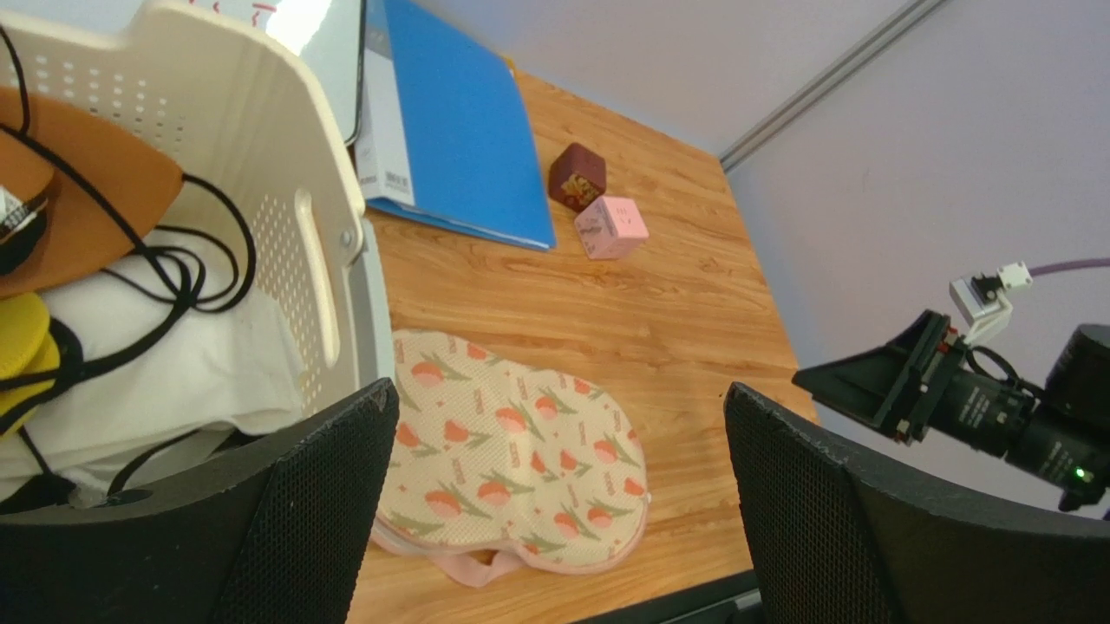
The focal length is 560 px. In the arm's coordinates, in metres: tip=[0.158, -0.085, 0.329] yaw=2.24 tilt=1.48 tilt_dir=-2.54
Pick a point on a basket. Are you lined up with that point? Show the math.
Basket: pixel (191, 79)
Where the gripper would land if lowered vertically: (278, 564)
Offset right in the picture ≈ -0.143 m
Offset up in the picture ≈ 0.225 m
Picture right, in the arm's axes = (cos(yaw), sin(yaw)) = (cos(2.24), sin(2.24)) = (-0.620, 0.784)
Picture up, in the arm's axes = (-sin(yaw), cos(yaw)) = (-0.784, -0.620)
Move = offset right × picture right + offset up × picture up = -0.143 × (-0.620, 0.784) + 0.225 × (-0.784, -0.620) = (-0.088, -0.252) m
Target = tip + move = (0.158, -0.085) + (-0.088, -0.252) = (0.070, -0.337) m
Distance to move = √((-0.088)² + (-0.252)²) = 0.267 m
Lined up (within 0.02 m)? 0.267 ≥ 0.02, so no
